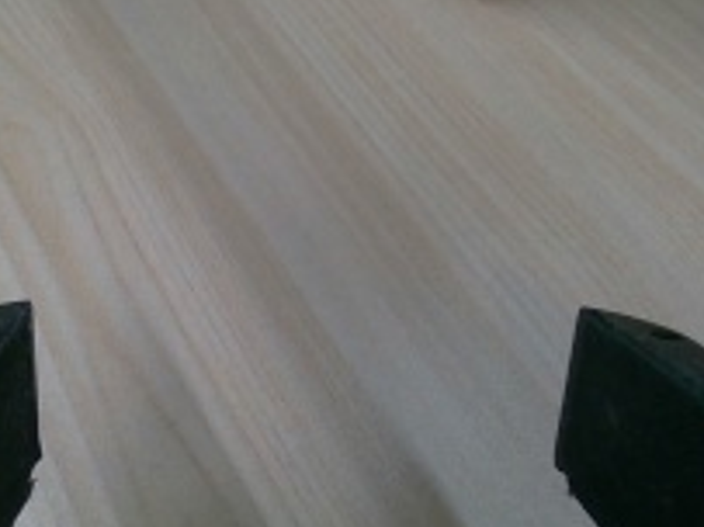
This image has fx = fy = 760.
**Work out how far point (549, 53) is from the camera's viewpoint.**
18.0 cm.

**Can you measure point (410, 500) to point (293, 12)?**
11.3 cm.

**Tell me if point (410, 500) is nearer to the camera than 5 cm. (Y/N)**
N.

